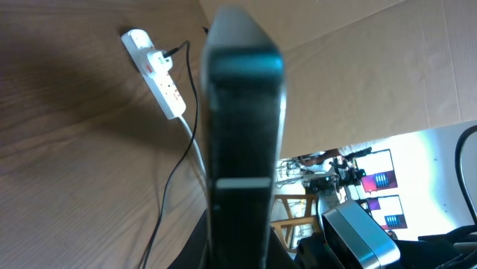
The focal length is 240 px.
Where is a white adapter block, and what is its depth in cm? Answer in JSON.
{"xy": [154, 66], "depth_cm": 49.8}
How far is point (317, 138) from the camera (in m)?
0.938
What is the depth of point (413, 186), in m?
3.647
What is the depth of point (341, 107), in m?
0.852
